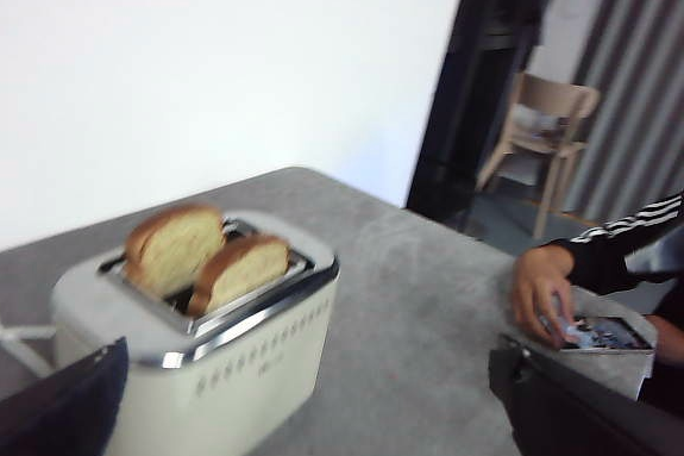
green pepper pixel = green pepper not visible
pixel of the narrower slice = 174,249
